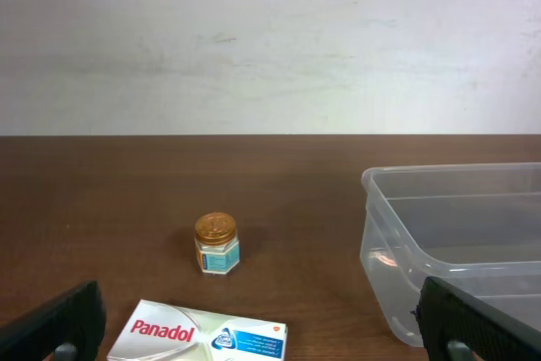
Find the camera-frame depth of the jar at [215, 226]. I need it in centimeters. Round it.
approx. 31cm

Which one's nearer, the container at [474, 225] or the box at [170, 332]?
the box

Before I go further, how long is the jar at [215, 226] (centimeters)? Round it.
approx. 6cm

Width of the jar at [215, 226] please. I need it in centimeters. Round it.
approx. 4cm

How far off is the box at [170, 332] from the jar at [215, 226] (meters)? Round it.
approx. 0.10m

